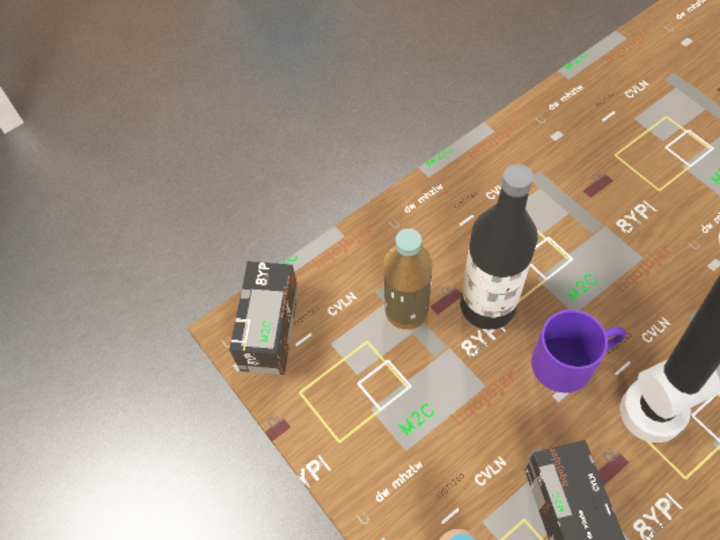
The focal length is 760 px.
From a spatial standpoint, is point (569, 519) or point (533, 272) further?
point (533, 272)

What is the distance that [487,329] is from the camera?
3.400 ft

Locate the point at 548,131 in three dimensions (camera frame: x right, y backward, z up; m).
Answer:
(0.294, -1.194, 0.215)

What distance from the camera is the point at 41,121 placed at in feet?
6.70

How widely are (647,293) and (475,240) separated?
1.038ft

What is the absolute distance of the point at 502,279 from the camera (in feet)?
2.99

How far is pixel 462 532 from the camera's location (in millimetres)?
822

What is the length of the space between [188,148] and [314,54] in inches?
17.63

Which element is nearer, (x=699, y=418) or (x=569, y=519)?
(x=569, y=519)

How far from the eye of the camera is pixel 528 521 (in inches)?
36.03

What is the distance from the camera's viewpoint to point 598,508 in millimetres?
848

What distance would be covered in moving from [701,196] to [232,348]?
71.0 centimetres

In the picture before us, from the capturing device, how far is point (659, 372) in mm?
858

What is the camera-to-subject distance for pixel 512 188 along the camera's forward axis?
789mm

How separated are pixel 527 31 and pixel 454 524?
1.58 meters

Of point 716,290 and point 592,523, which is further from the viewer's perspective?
point 592,523

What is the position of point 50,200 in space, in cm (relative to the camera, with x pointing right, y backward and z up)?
(-78.5, -191.3, 17.5)
